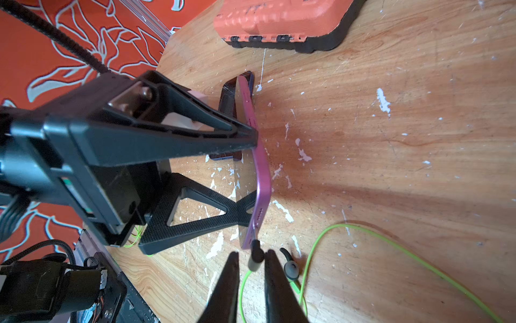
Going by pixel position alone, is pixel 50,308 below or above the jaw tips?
below
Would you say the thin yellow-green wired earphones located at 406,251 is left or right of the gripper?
right
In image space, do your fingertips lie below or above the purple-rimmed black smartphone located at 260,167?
below
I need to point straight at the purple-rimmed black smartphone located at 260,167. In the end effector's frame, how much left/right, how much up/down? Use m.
right by 0.003, then up by 0.035
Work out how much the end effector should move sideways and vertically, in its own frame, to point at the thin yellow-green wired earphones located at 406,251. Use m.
right by 0.112, then down by 0.029
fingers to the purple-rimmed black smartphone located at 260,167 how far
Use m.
0.047
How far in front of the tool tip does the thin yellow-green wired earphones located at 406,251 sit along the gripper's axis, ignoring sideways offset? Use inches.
1.1
